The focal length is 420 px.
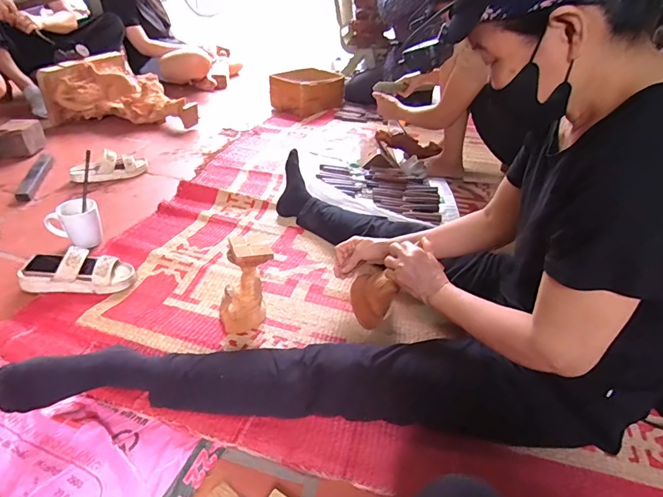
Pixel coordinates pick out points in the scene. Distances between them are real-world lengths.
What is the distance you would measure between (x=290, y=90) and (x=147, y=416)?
5.145 ft

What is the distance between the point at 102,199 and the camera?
125.4cm

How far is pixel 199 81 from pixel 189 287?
167.5 cm

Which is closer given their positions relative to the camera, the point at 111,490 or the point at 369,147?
the point at 111,490

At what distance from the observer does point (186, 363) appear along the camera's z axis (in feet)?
2.250

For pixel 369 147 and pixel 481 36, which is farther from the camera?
pixel 369 147

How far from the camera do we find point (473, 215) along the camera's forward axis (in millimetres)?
826

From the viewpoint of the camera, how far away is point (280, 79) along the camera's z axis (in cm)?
190.5

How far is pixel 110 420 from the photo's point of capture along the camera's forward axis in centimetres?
66.7

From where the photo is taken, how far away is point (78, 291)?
912 millimetres

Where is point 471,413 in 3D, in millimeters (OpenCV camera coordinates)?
(220, 259, 649)

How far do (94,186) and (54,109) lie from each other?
0.637 m

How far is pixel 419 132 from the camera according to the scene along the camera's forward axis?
1.804 metres

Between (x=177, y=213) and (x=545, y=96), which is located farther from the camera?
(x=177, y=213)

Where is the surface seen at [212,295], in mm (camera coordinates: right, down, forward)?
(-262, 103, 931)

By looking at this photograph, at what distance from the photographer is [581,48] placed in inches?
17.66

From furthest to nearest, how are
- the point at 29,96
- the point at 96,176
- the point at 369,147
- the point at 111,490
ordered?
1. the point at 29,96
2. the point at 369,147
3. the point at 96,176
4. the point at 111,490

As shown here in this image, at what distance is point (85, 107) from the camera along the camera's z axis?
171.3 cm

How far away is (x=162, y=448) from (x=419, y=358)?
1.341ft

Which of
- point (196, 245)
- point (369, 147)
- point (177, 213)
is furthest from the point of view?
point (369, 147)

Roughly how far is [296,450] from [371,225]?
1.802ft

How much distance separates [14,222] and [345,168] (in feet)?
3.205

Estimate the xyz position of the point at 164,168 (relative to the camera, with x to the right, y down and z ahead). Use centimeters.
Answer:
(-56.5, -27.2, 144.5)
